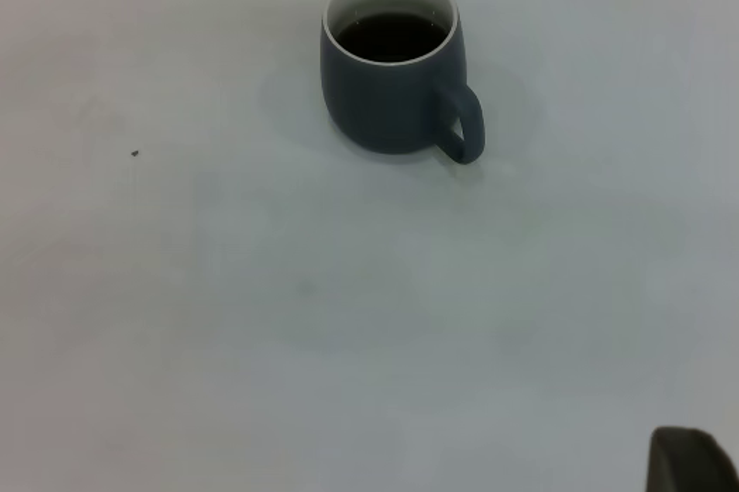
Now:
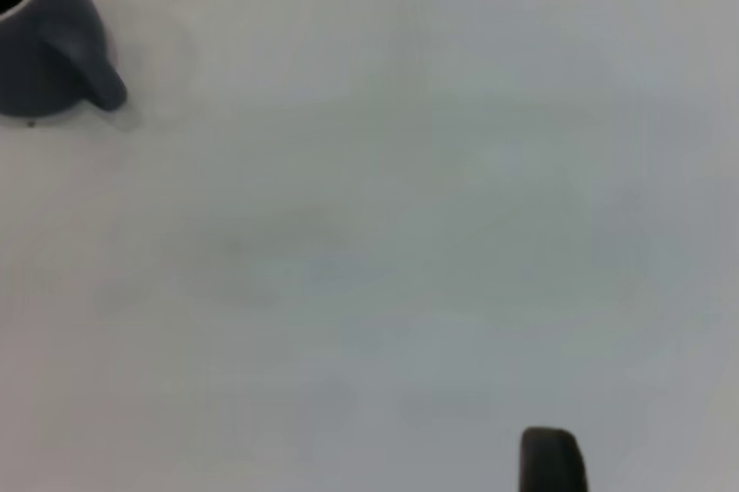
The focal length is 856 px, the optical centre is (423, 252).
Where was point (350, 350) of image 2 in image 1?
[397, 412]
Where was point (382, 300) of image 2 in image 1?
[434, 368]
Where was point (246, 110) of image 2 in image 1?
[327, 172]
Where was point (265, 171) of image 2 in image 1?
[338, 230]
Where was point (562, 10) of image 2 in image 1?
[638, 114]
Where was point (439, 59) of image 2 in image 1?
[515, 146]
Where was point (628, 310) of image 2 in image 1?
[677, 411]
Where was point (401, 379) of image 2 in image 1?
[443, 448]
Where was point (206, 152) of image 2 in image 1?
[284, 207]
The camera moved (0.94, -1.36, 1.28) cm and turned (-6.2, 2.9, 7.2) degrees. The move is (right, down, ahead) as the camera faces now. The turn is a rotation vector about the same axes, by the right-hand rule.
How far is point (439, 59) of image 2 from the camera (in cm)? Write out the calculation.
Same point in image 1: (515, 146)
Lens distortion: small
With the camera's turn undone = (515, 146) rotated by (6.2, -2.9, -7.2) degrees = (453, 43)
Parallax in y = 43 − 59 = -16 px
Pixels from centre = 43 − 252 = -209 px
Depth = (focal length × move down − pixels from centre × move ahead) ÷ parallax = (856 × (-1.36) − (-209) × 1.28) ÷ (-16) = (-1164.16 − (-267.52)) ÷ (-16) = -896.64 ÷ (-16) = 56.0 cm
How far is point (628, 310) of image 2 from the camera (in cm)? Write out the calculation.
Same point in image 1: (677, 411)
Lens distortion: small
With the camera's turn undone = (677, 411) rotated by (6.2, -2.9, -7.2) degrees = (639, 286)
Parallax in y = 286 − 310 = -24 px
Pixels from centre = 286 − 252 = 34 px
Depth = (focal length × move down − pixels from centre × move ahead) ÷ parallax = (856 × (-1.36) − 34 × 1.28) ÷ (-24) = (-1164.16 − 43.52) ÷ (-24) = -1207.68 ÷ (-24) = 50.3 cm
